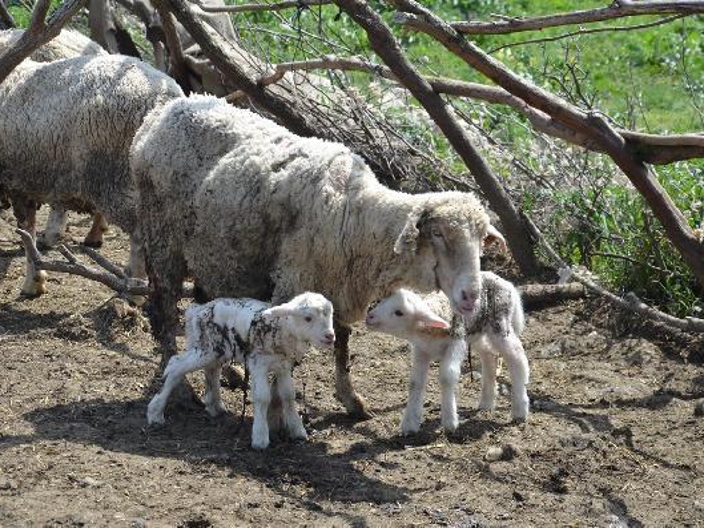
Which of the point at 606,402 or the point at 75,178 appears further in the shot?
the point at 75,178

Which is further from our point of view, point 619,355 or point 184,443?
point 619,355

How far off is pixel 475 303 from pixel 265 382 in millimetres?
1169

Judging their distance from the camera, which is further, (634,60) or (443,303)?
(634,60)

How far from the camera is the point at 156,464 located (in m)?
6.29

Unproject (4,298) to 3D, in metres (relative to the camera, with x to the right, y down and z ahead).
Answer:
(-2.71, 0.27, 9.92)

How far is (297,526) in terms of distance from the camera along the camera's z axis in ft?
18.7

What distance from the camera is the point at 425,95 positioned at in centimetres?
851

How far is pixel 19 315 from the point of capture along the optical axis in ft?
31.0

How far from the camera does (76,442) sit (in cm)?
659

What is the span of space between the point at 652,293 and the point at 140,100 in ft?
12.9

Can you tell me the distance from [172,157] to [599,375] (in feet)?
10.1

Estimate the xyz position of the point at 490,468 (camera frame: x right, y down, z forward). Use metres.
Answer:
(0.71, 1.05, 6.51)

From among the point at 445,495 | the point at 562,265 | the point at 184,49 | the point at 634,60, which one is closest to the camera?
the point at 445,495

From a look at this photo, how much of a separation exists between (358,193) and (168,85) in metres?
3.01

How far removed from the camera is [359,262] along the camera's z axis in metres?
6.81

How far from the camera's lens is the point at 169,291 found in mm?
7717

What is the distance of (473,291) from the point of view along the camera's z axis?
20.7 feet

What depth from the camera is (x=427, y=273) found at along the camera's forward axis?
656 centimetres

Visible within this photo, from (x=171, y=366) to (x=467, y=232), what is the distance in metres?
1.80

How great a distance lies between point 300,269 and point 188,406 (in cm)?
108

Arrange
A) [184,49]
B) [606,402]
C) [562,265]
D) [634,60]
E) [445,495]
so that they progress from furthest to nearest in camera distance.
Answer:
[634,60] → [184,49] → [562,265] → [606,402] → [445,495]

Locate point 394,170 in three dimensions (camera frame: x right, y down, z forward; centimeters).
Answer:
(35, -77, 1057)
